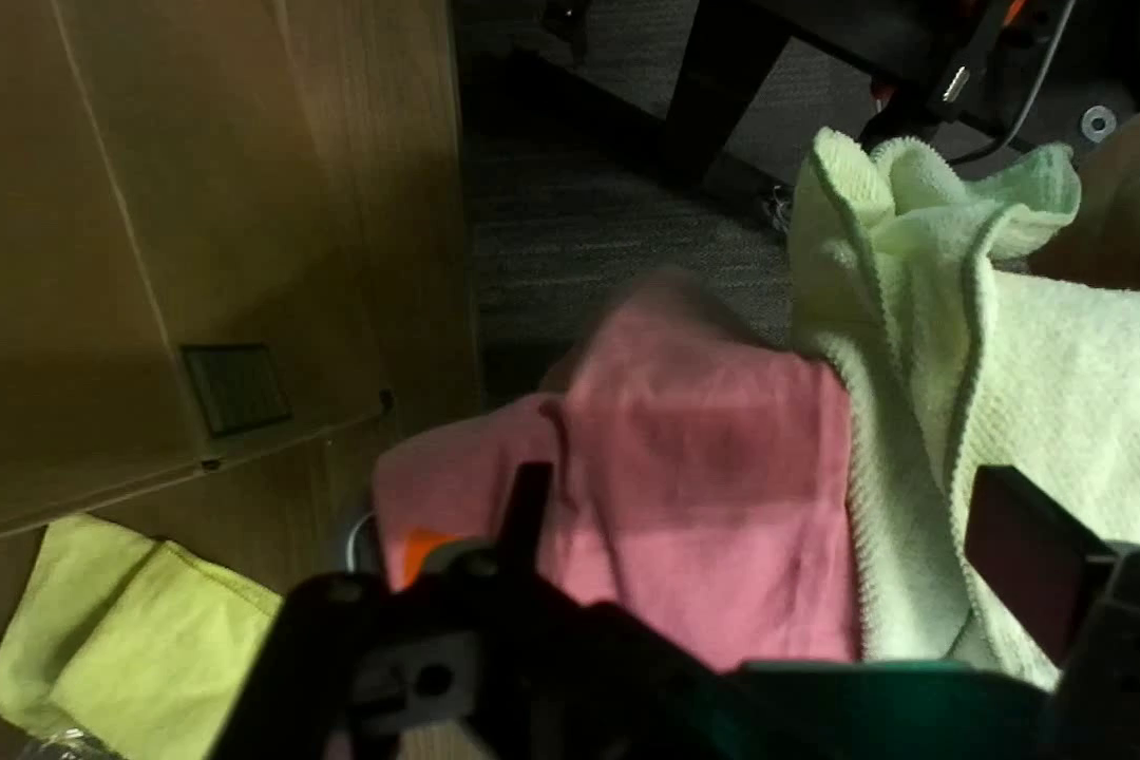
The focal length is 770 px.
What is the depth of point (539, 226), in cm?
127.2
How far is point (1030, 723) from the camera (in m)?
0.09
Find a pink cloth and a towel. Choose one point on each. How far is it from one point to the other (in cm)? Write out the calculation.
Pink cloth: pixel (692, 434), depth ≈ 19.8 cm
Towel: pixel (1109, 388), depth ≈ 18.4 cm
Offset in the image plane ≈ 9.8 cm
Depth offset = 19.8 − 18.4 = 1.4 cm
Distance = √(offset in the image plane² + depth offset²) = √(9.8² + 1.4²) = 9.9 cm
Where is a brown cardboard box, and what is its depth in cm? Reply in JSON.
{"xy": [138, 239], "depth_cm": 28.4}
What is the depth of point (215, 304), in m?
0.33
